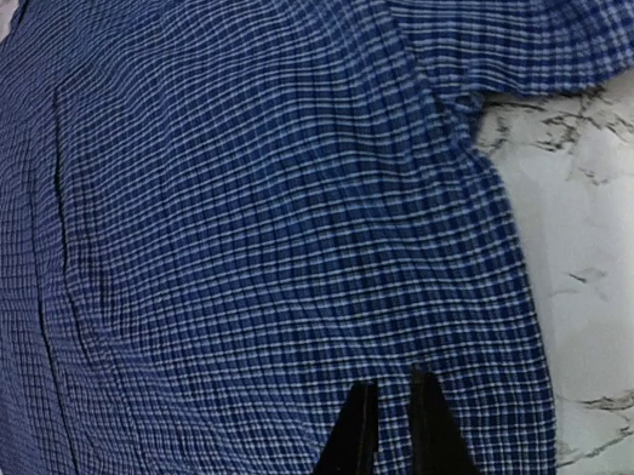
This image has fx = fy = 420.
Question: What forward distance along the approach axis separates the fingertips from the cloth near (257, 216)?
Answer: 0.090 metres more.

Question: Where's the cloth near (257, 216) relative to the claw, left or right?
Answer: Left, judging by the image.

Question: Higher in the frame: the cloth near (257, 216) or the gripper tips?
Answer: In the frame, the cloth near (257, 216) appears higher than the gripper tips.

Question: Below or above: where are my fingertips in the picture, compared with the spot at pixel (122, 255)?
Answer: The fingertips appear below the spot at pixel (122, 255) in the picture.

